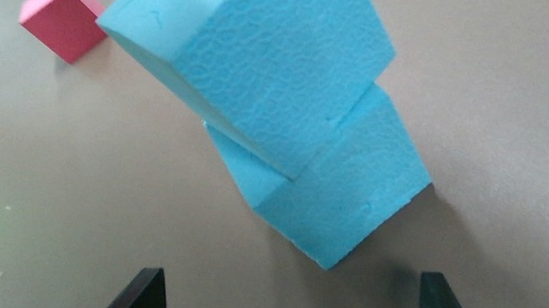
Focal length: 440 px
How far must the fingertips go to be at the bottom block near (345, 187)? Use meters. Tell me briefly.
Roughly 0.040 m.

